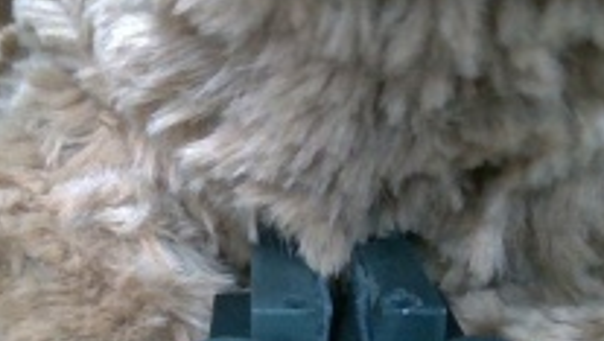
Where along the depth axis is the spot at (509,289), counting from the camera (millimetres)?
Approximately 96 millimetres.
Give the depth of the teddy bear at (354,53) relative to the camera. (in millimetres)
Roughly 82 millimetres from the viewpoint.
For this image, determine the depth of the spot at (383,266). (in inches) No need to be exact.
3 inches, roughly.
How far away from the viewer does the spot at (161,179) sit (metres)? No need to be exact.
That's 0.09 metres.
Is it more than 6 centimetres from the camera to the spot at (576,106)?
Yes
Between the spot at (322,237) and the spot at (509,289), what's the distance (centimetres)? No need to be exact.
Straight line: 3 centimetres.
